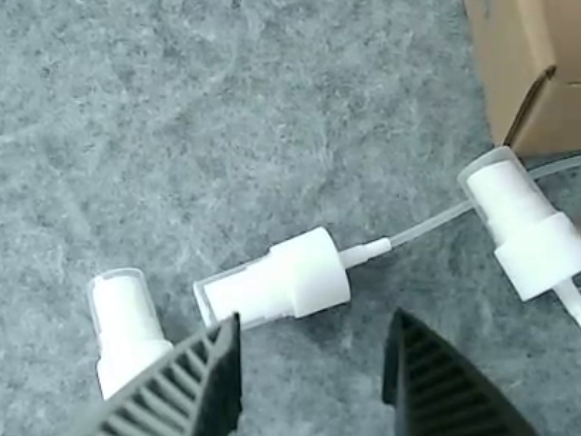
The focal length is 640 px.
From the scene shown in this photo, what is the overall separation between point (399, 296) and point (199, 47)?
103 millimetres

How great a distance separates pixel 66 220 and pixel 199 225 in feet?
0.14

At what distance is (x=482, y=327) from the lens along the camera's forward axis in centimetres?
17.8

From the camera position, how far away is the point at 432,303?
0.596 ft

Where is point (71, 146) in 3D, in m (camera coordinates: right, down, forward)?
(-0.071, -0.023, 0.212)

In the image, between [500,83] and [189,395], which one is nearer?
[189,395]

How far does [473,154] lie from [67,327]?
134mm

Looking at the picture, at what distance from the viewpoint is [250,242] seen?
7.67 inches

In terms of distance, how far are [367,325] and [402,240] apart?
0.03 meters

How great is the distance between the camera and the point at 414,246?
7.32 inches

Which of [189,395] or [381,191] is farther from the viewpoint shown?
[381,191]

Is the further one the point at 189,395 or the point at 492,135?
the point at 492,135

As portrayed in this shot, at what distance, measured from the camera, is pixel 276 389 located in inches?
7.09

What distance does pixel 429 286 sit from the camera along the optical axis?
7.19 inches

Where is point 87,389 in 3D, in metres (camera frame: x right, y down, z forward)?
(-0.060, 0.051, 0.191)

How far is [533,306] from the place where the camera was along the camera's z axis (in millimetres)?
178

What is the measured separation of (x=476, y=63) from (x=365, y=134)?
40 mm

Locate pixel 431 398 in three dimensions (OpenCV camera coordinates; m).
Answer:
(0.023, 0.029, 0.102)

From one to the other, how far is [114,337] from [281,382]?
0.05m

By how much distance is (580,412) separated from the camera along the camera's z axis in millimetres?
169

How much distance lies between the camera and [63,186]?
0.21 metres
